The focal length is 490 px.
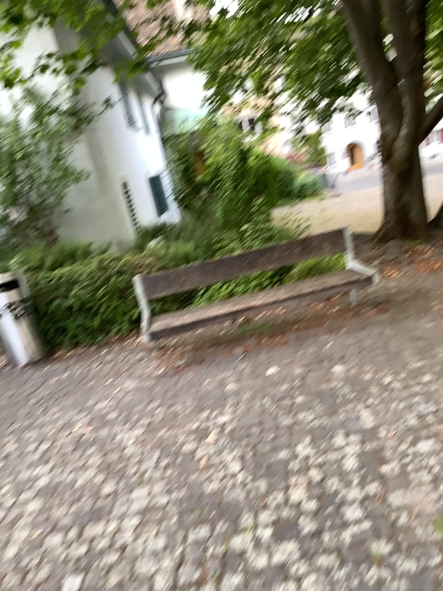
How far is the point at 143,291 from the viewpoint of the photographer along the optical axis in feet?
14.2

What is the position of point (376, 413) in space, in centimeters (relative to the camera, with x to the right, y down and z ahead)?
(86, 67, 274)

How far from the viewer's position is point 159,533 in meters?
2.16

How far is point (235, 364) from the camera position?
387 cm

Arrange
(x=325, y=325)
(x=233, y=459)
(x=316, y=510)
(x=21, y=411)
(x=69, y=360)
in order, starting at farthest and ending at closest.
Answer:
(x=69, y=360), (x=325, y=325), (x=21, y=411), (x=233, y=459), (x=316, y=510)

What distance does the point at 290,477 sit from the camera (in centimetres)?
235

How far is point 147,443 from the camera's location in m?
2.94

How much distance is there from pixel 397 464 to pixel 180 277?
8.57 ft

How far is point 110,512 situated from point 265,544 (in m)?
0.82

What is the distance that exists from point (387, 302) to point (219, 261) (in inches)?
63.6

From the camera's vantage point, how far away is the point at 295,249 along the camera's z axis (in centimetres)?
460

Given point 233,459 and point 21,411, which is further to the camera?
point 21,411

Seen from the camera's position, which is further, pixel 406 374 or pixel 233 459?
pixel 406 374

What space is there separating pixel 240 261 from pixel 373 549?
2.97 m

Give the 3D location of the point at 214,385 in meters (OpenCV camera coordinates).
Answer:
(-0.06, 0.66, 3.56)

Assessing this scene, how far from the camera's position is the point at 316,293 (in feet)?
13.7

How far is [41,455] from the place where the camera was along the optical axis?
3053 millimetres

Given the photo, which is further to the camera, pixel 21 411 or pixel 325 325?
pixel 325 325

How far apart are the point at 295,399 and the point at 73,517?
144 cm

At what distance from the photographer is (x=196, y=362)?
13.4ft

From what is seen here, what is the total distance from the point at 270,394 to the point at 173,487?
1.00m

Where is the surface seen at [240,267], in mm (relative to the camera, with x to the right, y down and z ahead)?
(159, -235, 4449)

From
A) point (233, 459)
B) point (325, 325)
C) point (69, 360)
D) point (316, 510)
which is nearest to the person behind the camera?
point (316, 510)
